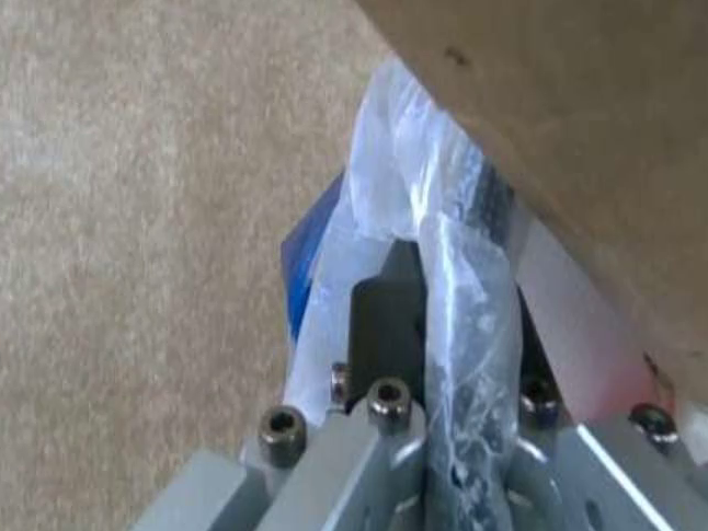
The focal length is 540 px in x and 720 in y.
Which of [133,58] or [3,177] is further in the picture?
[133,58]

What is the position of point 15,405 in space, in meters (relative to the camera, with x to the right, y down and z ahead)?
(-0.238, 0.074, 0.383)

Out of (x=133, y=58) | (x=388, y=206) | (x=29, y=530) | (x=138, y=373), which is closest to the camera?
(x=388, y=206)

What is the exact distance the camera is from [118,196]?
45.3 centimetres

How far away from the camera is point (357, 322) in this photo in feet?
0.37

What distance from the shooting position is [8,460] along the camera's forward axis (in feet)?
1.22

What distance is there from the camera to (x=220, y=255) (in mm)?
455

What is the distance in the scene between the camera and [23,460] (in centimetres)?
37.3

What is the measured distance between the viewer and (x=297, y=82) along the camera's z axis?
546 millimetres

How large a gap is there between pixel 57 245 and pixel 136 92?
0.13 m

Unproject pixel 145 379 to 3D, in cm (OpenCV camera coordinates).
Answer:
(-15.7, 6.4, 40.6)

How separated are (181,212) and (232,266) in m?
0.06

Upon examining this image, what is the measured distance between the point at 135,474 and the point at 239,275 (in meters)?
0.14

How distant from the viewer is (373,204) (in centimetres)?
14.3

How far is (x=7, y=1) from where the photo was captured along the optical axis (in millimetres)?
496

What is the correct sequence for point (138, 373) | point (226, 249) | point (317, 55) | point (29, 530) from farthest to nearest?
point (317, 55)
point (226, 249)
point (138, 373)
point (29, 530)

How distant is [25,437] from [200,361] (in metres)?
0.12

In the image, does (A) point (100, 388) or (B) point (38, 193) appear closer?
(A) point (100, 388)

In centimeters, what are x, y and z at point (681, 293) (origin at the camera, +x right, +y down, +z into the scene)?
(5.5, 0.4, 8.7)

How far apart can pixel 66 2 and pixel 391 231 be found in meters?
0.50

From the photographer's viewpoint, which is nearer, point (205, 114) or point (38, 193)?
point (38, 193)

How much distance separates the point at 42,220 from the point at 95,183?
46 mm

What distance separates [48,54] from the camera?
487 millimetres
